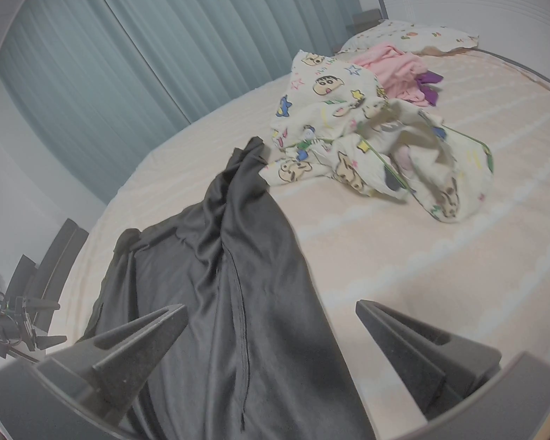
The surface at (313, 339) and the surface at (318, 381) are 3.3 centimetres apart.
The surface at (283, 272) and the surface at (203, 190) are 26.2 centimetres apart.
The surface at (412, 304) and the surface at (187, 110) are 173.7 centimetres apart.
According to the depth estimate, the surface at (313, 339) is 13.1 centimetres from the camera.
